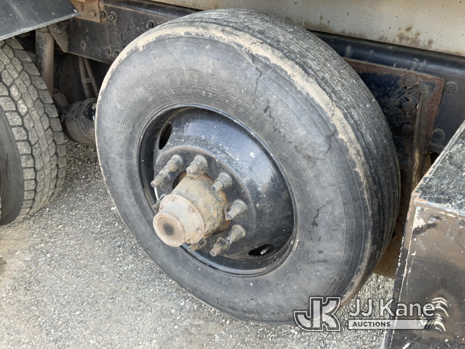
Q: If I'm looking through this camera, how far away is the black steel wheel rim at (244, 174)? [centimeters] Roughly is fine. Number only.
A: 194
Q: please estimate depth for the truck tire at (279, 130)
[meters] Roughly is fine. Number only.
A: 1.80
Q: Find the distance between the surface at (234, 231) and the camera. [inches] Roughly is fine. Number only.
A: 79
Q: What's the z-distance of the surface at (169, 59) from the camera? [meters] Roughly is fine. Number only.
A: 1.92
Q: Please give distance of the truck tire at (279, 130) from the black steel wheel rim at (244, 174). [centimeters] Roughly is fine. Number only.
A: 21
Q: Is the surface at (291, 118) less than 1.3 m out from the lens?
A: nope
